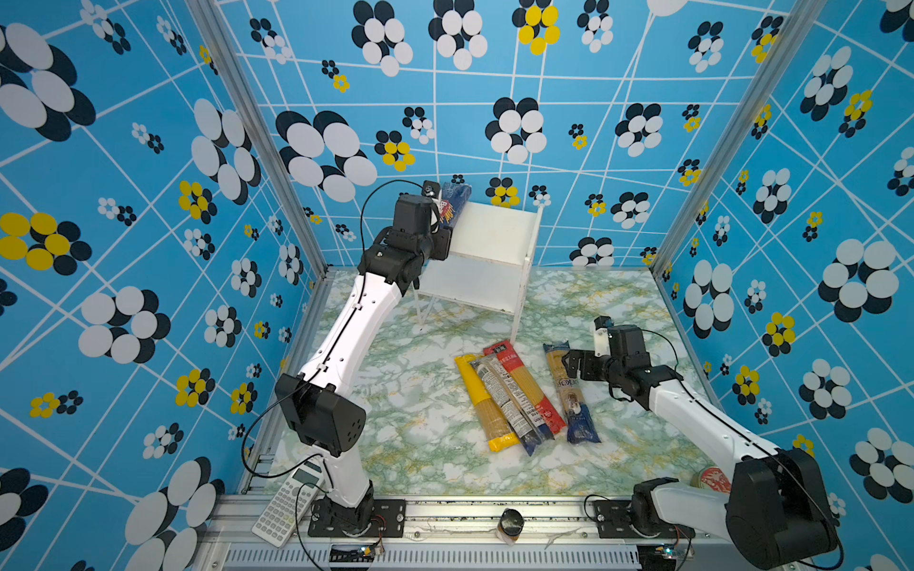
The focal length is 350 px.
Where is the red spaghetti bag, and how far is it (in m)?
(502, 351), 0.984 m
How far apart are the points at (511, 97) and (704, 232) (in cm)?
68.5
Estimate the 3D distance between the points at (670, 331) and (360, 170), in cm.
102.3
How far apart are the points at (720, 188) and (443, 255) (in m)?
0.811
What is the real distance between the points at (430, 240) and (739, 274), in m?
0.807
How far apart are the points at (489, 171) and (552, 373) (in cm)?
59.0
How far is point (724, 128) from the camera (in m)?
0.887
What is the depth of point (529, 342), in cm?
103.8
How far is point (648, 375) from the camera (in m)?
0.622
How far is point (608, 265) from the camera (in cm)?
125.9
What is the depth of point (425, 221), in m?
0.589
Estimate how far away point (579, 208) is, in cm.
108.6
